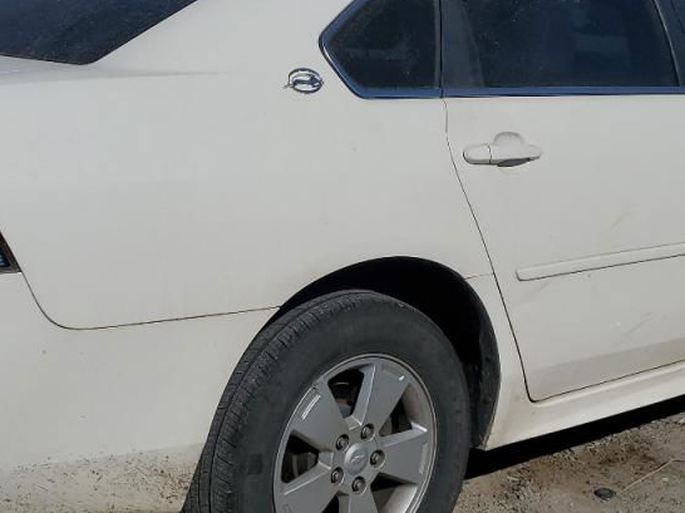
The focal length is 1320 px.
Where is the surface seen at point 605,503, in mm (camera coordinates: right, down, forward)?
(716, 672, 3673)

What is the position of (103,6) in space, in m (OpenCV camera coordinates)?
(-0.56, -0.59, 3.07)

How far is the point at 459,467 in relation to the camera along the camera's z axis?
10.4ft

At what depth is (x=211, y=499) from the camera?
8.91 ft

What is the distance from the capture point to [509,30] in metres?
3.30

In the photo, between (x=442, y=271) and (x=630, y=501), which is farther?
(x=630, y=501)

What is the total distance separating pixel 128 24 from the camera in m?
2.91

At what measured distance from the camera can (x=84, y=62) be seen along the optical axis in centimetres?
277

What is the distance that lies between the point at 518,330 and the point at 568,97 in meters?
0.61

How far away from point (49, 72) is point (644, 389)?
187 cm

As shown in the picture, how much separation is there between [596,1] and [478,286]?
97 cm

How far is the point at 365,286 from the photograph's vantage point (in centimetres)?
299

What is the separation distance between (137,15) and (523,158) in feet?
3.15

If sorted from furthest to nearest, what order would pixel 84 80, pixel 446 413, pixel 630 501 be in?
pixel 630 501 > pixel 446 413 > pixel 84 80

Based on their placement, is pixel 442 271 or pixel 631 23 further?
pixel 631 23

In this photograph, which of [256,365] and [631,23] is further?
[631,23]

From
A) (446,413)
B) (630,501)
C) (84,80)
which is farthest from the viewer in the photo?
(630,501)

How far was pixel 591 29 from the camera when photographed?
3499 mm

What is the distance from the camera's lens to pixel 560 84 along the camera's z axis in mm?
3337

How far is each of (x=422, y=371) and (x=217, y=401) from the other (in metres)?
0.55

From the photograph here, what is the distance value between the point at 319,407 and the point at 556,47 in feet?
3.87

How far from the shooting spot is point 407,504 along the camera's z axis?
3.07 metres

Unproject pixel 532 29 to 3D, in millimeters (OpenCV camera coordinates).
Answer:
(483, -578, 3355)
